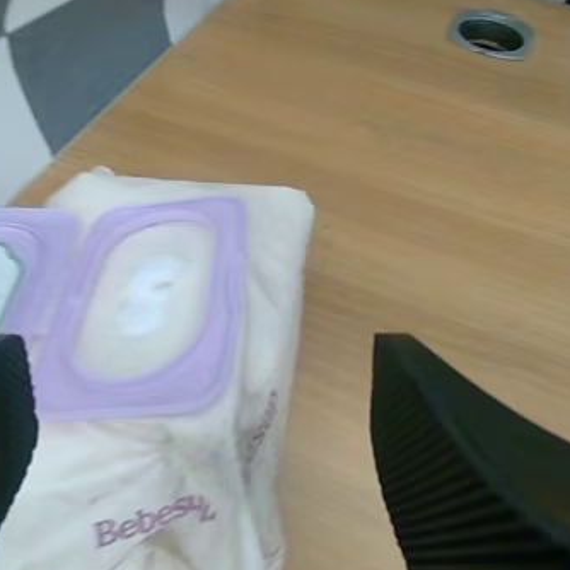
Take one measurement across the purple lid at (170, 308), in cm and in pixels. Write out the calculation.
Real size ≈ 6.4 cm
Endpoints: (62, 308), (243, 308)
Size in the image = 243 - 62 = 181 px
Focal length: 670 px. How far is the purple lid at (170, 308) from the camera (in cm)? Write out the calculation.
Distance = focal length * real size / size in the image = 670 * 6.4 / 181 = 23.7 cm
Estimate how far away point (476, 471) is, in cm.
7.2
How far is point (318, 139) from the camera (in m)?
0.445
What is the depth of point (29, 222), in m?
0.266
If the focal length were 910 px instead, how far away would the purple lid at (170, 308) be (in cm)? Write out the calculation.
Distance = focal length * real size / size in the image = 910 * 6.4 / 181 = 32.2 cm
